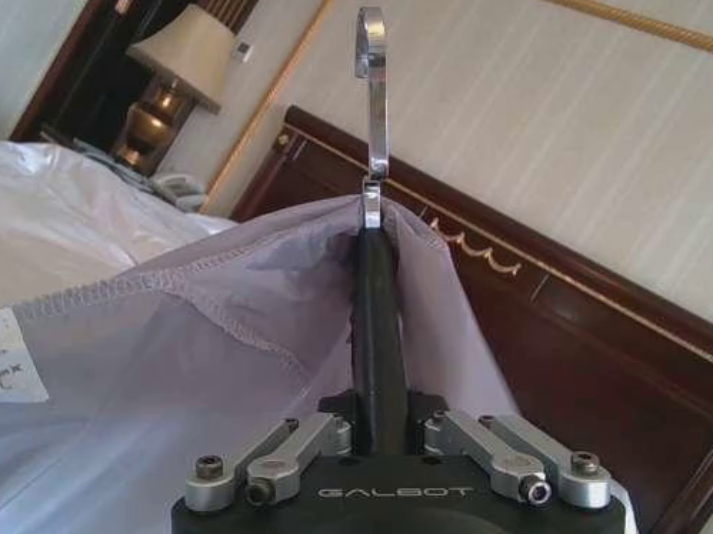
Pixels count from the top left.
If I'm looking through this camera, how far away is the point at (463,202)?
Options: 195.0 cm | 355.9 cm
195.0 cm

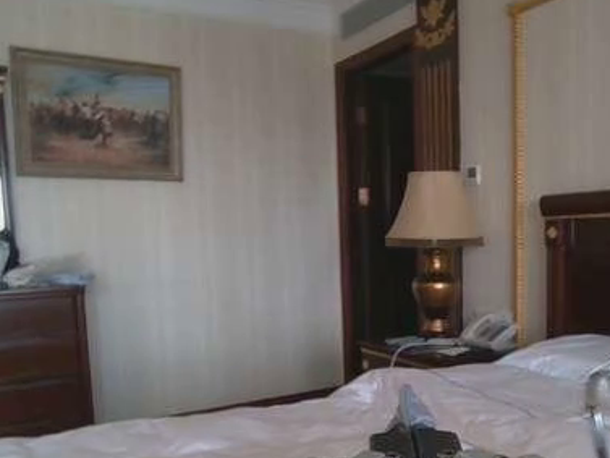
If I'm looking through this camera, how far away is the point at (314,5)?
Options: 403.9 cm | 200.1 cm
403.9 cm

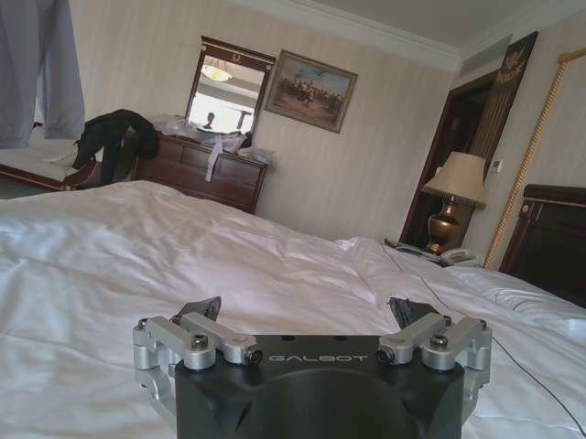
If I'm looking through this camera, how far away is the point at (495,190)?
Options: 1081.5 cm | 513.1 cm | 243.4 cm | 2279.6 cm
243.4 cm

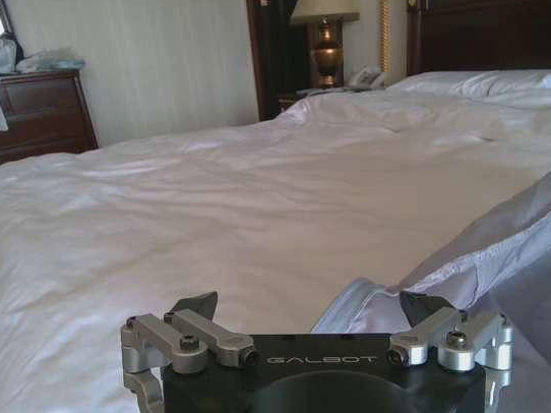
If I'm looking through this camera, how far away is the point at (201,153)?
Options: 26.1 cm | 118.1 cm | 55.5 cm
118.1 cm

